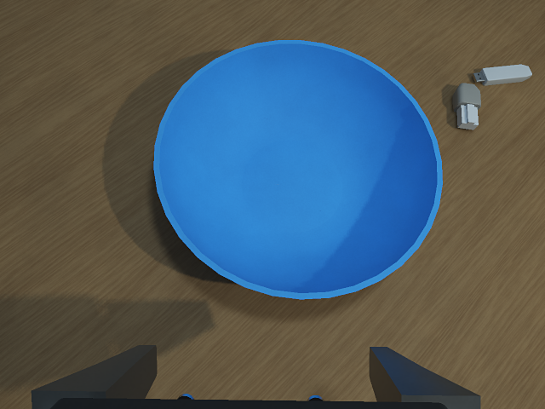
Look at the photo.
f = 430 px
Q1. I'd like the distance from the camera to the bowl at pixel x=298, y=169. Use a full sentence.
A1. As far as I can tell, the bowl at pixel x=298, y=169 is 28 cm from the camera.

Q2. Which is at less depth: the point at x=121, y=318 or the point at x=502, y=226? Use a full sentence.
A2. Between the point at x=121, y=318 and the point at x=502, y=226, the one that comes first in depth is the point at x=121, y=318.

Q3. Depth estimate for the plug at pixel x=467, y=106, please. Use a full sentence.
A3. The camera sees the plug at pixel x=467, y=106 at a depth of 30 cm.

